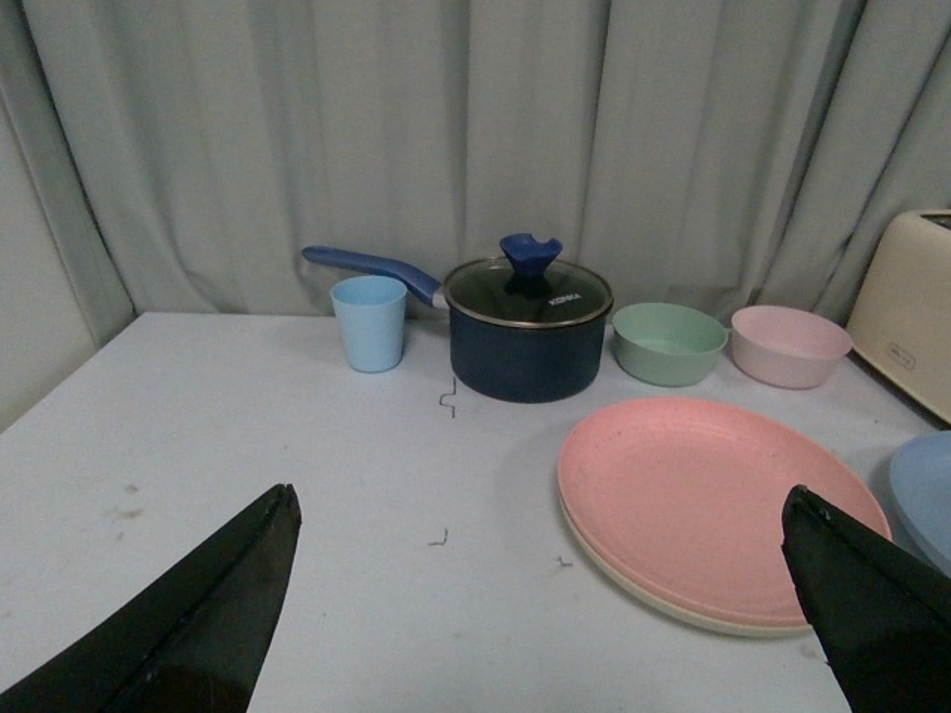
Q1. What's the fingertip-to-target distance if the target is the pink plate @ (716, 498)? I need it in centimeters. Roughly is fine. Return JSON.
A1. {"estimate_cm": 40}

